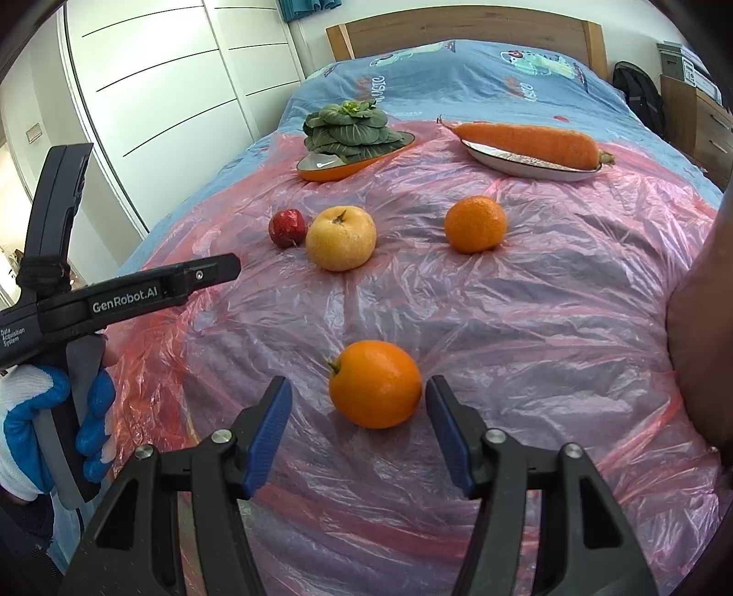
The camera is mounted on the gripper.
Query: If pixel size alone were used to judge real size, would that method underestimate or overestimate the small orange at (375, 385) relative to the small red fruit at (286, 228)?
Result: Overestimate.
Query: With image rows numbered from the top starting at zero, is the row number of the yellow apple smaller than that of the small orange at (375, 385)?
Result: Yes.
